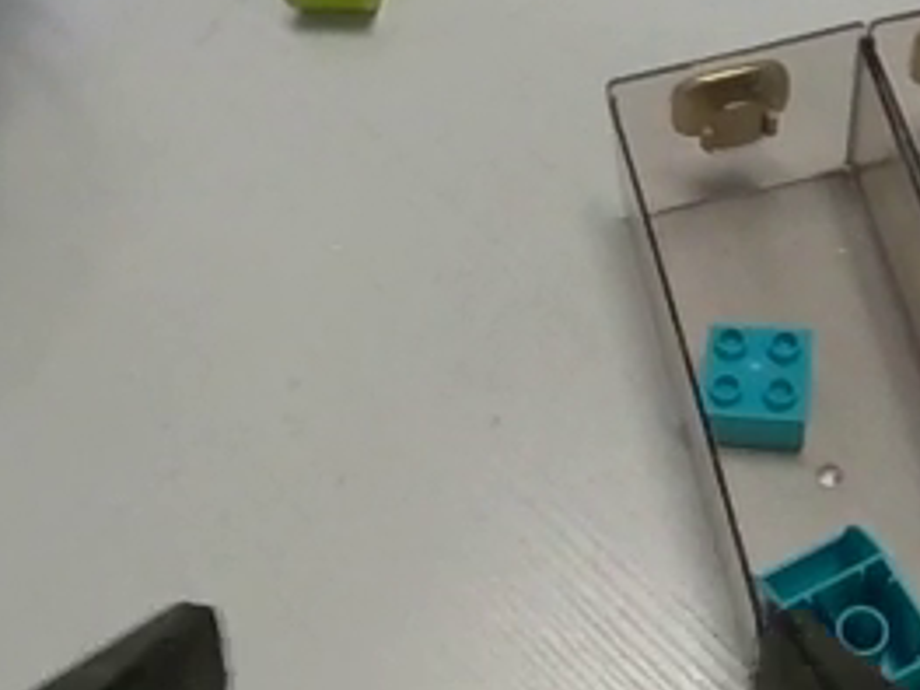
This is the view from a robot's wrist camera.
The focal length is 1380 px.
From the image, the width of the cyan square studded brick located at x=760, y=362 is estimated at 1.3 inches.
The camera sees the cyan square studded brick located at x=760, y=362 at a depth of 16.2 inches.
